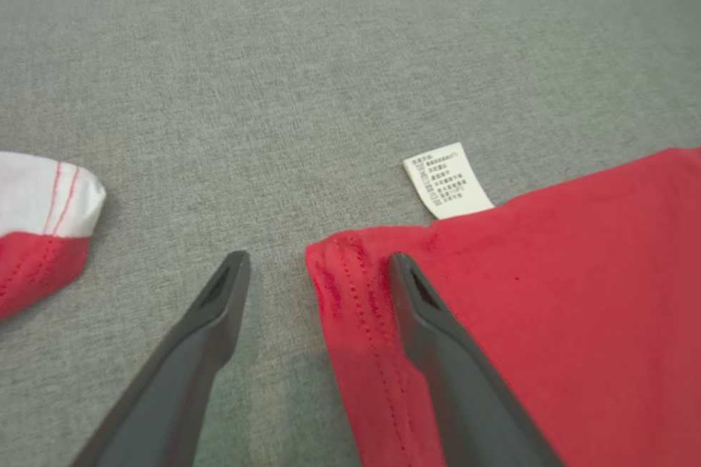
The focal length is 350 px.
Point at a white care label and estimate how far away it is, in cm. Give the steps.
Position in the image: (449, 190)
Opposite edges: (430, 151), (463, 214)
Span in the image = √((463 − 430)² + (214 − 151)²) = 71 px
Actual span ≈ 2.9 cm
Distance from the camera = focal length × actual span / span in the image = 350 × 2.9 / 71 = 14.3 cm
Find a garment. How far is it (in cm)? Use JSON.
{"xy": [598, 278], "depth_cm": 12.2}
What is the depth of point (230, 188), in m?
0.132
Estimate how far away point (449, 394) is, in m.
0.067
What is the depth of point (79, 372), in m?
0.106
